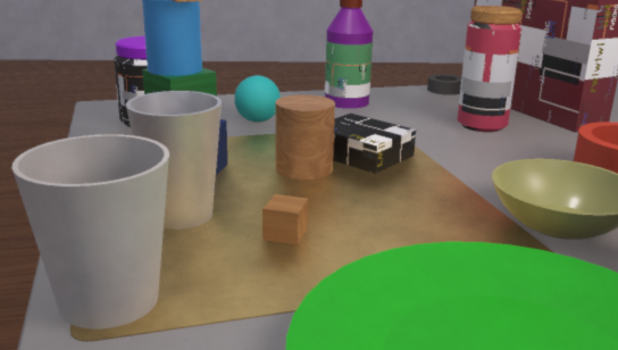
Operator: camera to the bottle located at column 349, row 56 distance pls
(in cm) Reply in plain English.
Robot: That's 84.0 cm.
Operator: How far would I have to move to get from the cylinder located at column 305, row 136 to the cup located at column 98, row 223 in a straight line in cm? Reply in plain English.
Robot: Estimated: 28.0 cm.
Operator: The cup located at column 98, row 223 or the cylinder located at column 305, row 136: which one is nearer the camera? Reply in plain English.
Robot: The cup is nearer.
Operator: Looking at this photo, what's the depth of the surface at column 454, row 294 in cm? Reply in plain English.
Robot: Roughly 42.8 cm from the viewpoint.
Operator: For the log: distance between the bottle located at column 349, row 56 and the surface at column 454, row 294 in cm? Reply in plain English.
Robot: They're about 47.6 cm apart.
